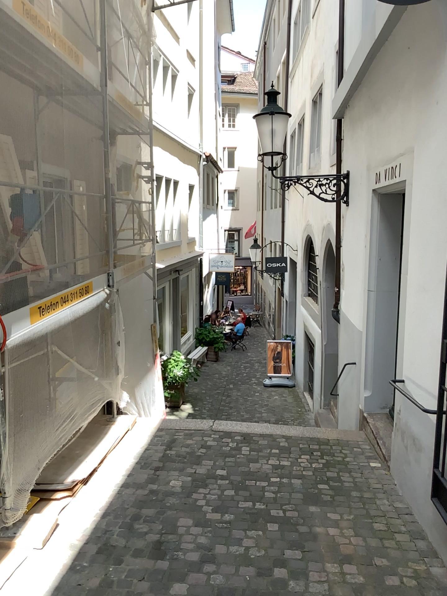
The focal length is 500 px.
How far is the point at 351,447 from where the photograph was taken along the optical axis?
481cm

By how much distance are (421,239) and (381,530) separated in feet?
6.33

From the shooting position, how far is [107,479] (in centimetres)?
393

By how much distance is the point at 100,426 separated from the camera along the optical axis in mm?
4676

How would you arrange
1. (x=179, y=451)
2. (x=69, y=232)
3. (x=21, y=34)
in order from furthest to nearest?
(x=179, y=451) → (x=69, y=232) → (x=21, y=34)

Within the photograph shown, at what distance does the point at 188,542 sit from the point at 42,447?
3.84 ft

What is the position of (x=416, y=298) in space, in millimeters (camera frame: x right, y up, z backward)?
(1346, -12, -3479)

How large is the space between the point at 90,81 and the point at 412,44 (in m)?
2.77

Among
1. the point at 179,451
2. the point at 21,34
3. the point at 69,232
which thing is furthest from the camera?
the point at 179,451

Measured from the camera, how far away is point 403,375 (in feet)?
12.1

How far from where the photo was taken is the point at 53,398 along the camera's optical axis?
3.62 m

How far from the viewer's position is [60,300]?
394 cm

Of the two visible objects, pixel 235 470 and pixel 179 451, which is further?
pixel 179 451

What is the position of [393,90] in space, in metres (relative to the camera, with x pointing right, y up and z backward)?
(1.30, 1.58, -3.82)

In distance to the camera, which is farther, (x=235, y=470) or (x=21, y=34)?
(x=235, y=470)

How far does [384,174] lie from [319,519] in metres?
2.85

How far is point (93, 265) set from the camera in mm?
4715

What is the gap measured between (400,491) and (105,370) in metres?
2.84

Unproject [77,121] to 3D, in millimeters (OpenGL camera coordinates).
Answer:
(-1226, 1455, -4129)

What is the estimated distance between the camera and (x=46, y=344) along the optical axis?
11.6ft

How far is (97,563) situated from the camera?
9.07 feet

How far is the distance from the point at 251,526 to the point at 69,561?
1.13 metres

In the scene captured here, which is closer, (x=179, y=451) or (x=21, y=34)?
(x=21, y=34)
